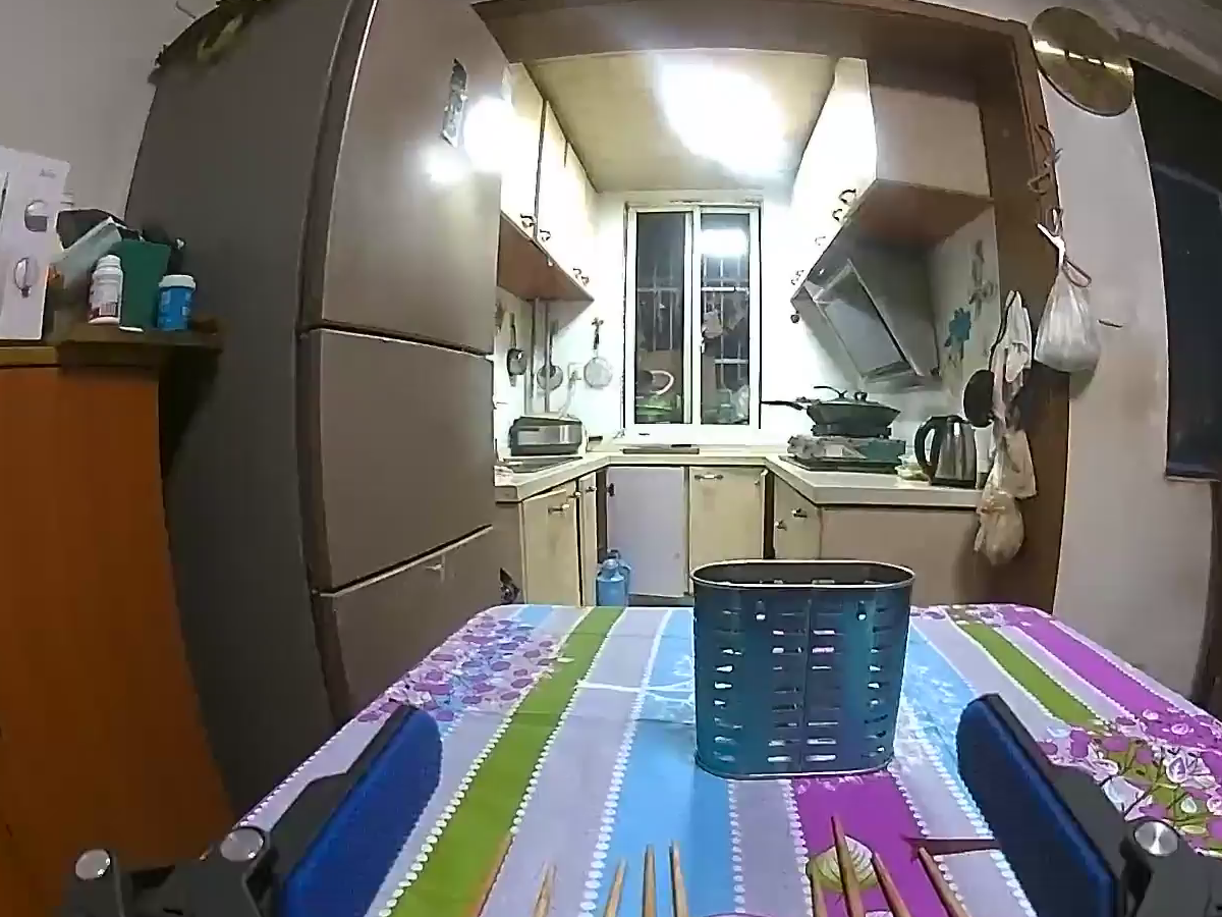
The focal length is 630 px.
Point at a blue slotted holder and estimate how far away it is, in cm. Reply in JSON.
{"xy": [800, 646], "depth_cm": 40.1}
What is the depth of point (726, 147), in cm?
263.3
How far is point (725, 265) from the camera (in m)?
3.447
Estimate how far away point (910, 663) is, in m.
0.612
